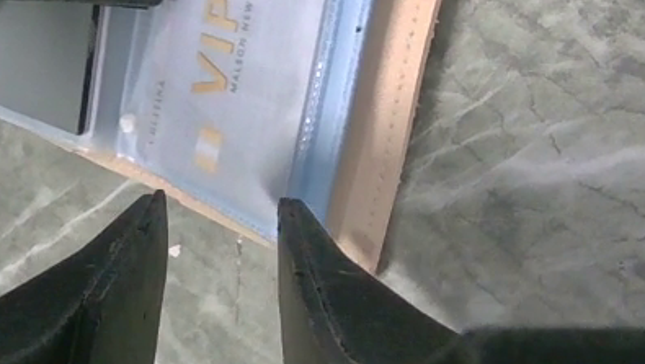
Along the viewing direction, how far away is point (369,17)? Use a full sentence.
In this image, the depth of point (369,17) is roughly 6 in.
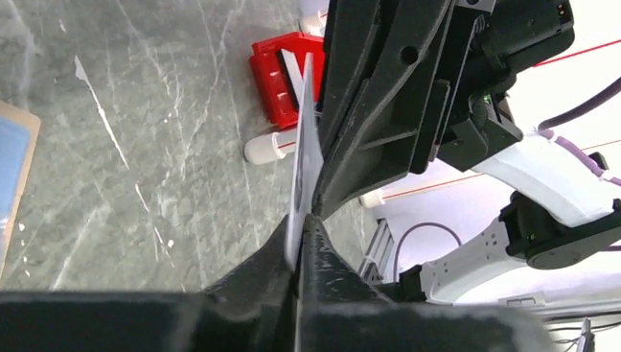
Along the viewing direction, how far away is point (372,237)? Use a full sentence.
In this image, the depth of point (372,237) is roughly 35 in.
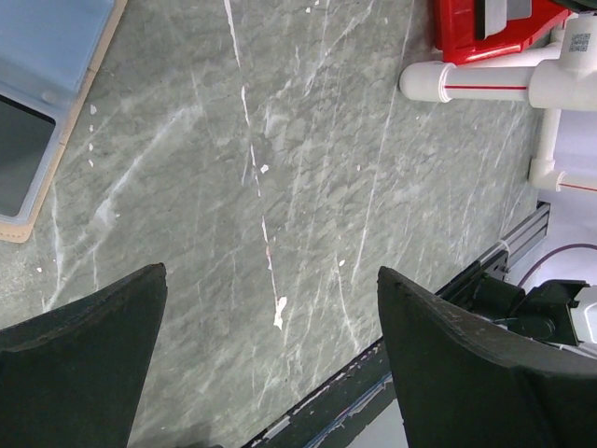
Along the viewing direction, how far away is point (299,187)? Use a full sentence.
In this image, the depth of point (299,187) is roughly 13 in.
